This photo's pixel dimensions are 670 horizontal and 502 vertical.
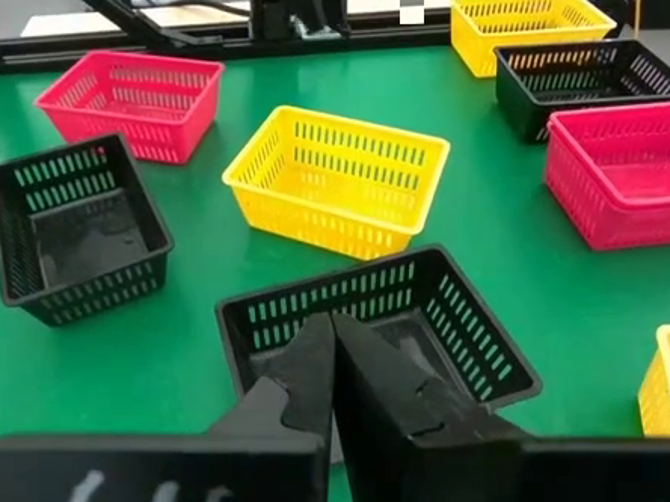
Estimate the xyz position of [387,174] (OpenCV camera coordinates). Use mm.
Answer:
(43, -65, 423)

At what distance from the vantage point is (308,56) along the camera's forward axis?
1.958 ft

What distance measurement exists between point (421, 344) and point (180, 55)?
0.45 metres

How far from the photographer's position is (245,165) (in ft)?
1.22

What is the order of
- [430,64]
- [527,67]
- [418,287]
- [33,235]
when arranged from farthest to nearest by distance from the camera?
[430,64], [527,67], [33,235], [418,287]

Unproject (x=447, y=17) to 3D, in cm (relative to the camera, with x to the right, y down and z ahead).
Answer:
(14.3, -30.2, 64.7)

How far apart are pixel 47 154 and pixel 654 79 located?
0.56 meters

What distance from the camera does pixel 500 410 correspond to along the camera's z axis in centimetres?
30.4

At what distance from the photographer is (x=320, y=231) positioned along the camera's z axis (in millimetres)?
366

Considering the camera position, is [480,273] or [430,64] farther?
[430,64]

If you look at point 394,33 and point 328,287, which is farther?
point 394,33

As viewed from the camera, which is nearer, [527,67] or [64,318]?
[64,318]

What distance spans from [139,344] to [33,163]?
0.586 ft

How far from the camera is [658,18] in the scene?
2393mm

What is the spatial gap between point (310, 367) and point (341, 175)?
0.37 metres

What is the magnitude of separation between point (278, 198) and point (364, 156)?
0.11 m

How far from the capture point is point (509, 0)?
0.60m

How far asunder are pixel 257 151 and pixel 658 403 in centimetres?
30.4

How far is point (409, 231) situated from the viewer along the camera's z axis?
331mm

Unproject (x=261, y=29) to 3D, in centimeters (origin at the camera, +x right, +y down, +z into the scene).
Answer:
(-8.9, -26.8, 58.1)

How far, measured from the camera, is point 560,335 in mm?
345

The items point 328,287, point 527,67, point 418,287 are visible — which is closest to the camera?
point 328,287

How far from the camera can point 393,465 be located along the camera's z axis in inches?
2.56
